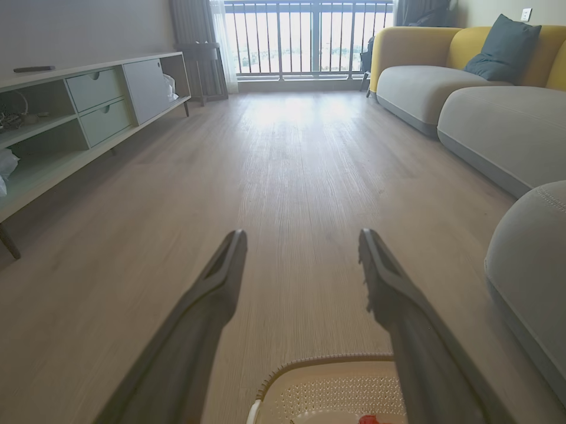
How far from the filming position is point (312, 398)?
0.479 meters

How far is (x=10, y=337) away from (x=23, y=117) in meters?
0.790

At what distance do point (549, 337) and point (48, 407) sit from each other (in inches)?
37.07

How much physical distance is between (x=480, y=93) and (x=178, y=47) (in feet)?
8.305

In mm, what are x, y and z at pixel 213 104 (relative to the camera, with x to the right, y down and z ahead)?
(-669, -1046, 2841)

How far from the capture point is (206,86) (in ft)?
9.683

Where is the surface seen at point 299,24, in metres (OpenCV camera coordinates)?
(0.182, -2.109, 3.145)

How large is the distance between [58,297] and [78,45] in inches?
59.39

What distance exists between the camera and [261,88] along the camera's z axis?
3298mm

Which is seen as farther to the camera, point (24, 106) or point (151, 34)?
point (151, 34)

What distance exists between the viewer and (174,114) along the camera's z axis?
255.8 cm

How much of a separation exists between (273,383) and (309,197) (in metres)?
0.832

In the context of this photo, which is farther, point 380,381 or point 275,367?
point 275,367

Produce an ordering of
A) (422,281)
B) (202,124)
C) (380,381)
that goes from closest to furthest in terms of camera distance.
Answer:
1. (380,381)
2. (422,281)
3. (202,124)

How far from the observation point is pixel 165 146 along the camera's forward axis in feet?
6.085

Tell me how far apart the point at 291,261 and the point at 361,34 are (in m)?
3.279

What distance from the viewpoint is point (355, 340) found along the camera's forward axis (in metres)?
0.637

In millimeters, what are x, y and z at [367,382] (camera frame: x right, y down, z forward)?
(137, 281, 467)

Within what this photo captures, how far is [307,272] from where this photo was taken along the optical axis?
2.703ft

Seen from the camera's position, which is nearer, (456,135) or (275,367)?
(275,367)

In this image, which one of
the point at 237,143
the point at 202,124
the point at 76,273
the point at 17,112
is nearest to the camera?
the point at 76,273

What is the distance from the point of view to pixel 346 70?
3.345m

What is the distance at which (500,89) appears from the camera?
1.225 metres
